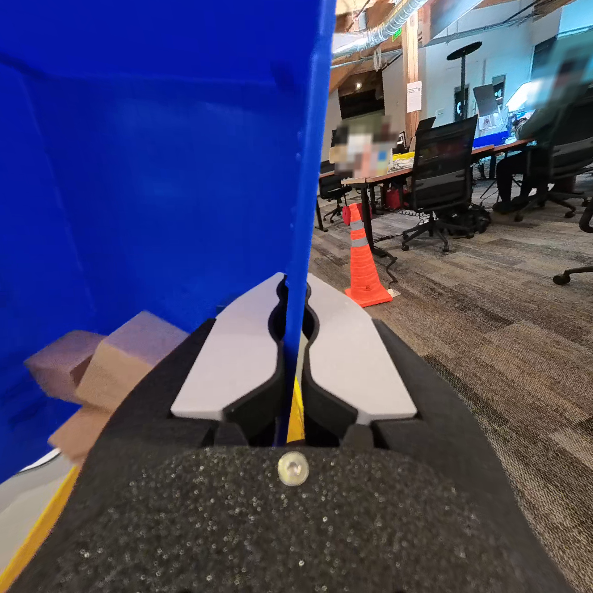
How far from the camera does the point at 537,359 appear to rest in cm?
110.3

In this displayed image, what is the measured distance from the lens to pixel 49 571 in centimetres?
4.0

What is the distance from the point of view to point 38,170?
0.164m

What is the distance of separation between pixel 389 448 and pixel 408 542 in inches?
0.68

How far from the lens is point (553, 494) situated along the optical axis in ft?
2.322

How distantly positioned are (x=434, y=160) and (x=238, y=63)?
252.7cm

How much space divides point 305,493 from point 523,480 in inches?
43.75

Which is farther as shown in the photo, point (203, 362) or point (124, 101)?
point (124, 101)

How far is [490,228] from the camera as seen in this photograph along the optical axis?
258.1cm

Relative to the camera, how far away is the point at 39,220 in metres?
0.169

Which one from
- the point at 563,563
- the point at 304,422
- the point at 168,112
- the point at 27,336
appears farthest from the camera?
the point at 563,563

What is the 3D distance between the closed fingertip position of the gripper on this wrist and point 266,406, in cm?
8.4

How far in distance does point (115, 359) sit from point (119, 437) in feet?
0.372

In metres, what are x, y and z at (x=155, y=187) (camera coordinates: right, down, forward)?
(-0.093, -0.072, 0.164)

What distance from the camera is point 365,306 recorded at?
1815 millimetres

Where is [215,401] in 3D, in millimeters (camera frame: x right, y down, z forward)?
(-21, 28, 65)

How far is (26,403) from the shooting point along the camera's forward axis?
0.559 feet

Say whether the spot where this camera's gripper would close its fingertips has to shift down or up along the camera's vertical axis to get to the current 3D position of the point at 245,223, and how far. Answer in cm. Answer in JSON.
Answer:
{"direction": "up", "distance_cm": 3.9}

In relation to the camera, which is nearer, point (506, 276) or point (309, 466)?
point (309, 466)

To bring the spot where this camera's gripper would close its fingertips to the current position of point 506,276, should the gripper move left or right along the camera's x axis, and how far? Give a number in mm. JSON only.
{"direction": "right", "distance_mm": 1460}

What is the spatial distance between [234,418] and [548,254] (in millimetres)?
2645

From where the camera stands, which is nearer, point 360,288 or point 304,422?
point 304,422

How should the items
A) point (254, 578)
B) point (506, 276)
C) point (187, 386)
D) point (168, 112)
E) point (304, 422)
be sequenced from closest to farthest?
point (254, 578), point (187, 386), point (168, 112), point (304, 422), point (506, 276)

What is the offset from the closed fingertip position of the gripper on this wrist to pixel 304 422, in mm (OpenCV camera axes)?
(8, 125, 84)

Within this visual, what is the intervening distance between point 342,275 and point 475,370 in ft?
4.717

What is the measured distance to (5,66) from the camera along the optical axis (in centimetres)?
13.9

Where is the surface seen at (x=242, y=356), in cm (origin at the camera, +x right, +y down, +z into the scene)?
(-1.7, 1.9, 7.9)
